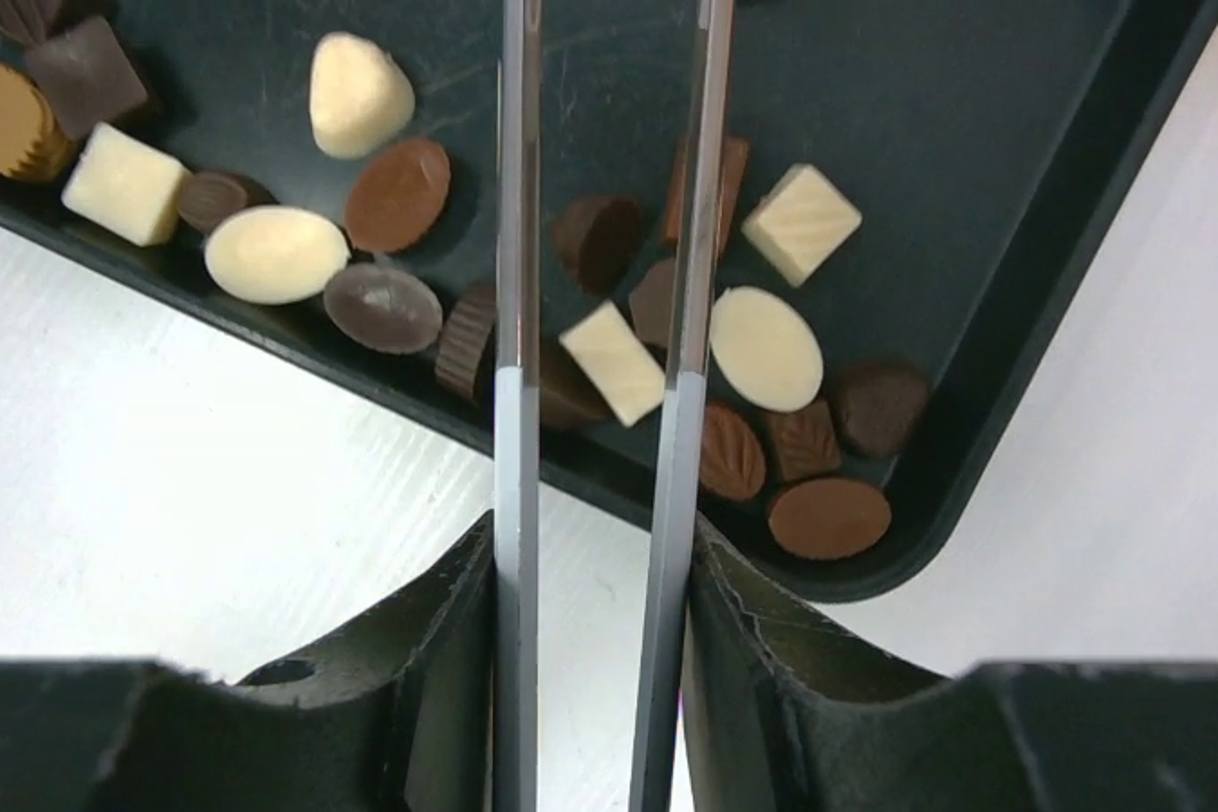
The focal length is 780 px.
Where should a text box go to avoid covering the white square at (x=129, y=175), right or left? right
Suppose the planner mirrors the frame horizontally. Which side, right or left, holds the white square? right
